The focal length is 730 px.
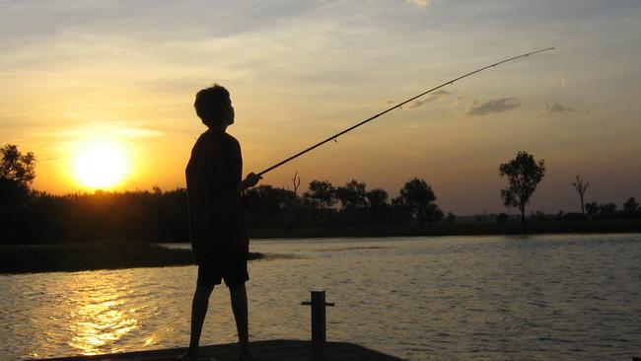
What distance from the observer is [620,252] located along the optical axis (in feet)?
167

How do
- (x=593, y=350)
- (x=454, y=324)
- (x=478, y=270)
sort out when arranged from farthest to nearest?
(x=478, y=270), (x=454, y=324), (x=593, y=350)

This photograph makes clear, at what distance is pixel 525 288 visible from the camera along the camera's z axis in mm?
27781

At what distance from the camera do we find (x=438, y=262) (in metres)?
45.7

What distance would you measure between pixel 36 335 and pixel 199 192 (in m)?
12.4

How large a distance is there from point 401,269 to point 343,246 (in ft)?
129

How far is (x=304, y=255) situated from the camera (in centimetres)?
5681

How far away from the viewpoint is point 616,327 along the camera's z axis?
57.1ft

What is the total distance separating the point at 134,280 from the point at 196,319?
29.5m

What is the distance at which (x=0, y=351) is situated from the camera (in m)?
14.8

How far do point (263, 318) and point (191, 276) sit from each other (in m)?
18.1

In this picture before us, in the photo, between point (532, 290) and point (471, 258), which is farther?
point (471, 258)

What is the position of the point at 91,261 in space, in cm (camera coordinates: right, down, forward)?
(-1447, 513, 4600)

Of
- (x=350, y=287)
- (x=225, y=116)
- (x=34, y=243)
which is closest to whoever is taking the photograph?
(x=225, y=116)

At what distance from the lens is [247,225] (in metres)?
6.58

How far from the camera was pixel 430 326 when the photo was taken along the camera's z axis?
58.2ft

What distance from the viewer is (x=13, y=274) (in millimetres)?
40500

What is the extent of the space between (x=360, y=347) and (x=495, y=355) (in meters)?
4.99

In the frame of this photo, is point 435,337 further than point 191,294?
No

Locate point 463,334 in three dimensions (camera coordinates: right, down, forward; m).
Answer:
(3.22, 3.46, 16.36)

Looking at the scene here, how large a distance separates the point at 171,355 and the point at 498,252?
5166cm

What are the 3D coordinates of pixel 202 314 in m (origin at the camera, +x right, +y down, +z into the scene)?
(-1.09, 1.23, 6.73)

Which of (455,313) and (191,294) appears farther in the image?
(191,294)
